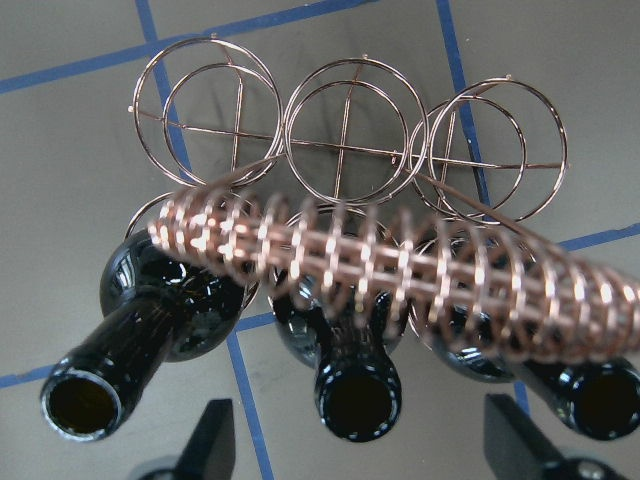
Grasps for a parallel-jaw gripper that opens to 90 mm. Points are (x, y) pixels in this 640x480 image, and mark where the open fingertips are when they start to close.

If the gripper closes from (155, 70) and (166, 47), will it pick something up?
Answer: No

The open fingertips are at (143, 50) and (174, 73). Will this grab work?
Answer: Yes

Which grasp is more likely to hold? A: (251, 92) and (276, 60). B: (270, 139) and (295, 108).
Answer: A

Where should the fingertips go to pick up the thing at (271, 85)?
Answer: [[250, 92], [274, 59]]

